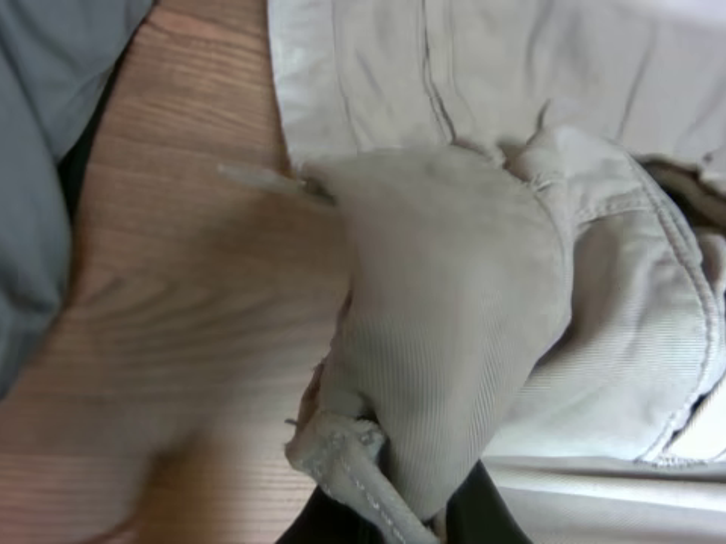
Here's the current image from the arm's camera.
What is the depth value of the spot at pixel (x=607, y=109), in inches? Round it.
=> 14 in, roughly.
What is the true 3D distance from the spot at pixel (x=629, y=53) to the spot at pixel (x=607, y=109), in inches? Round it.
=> Best guess: 2 in.
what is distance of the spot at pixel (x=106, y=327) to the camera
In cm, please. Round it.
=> About 32 cm.
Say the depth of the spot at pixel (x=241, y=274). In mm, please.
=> Depth: 327 mm.
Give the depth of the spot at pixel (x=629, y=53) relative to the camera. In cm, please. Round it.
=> 34 cm, roughly.
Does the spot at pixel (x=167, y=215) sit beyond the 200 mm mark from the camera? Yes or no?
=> Yes
